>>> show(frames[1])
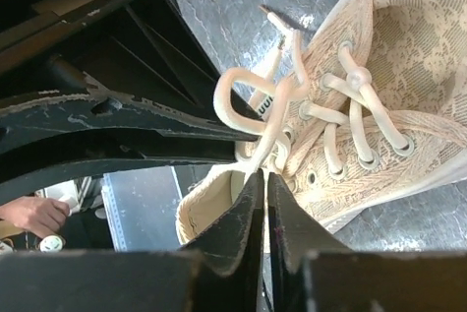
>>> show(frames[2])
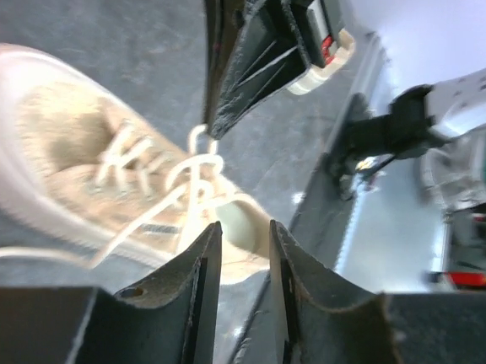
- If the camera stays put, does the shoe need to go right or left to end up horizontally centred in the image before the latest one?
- left
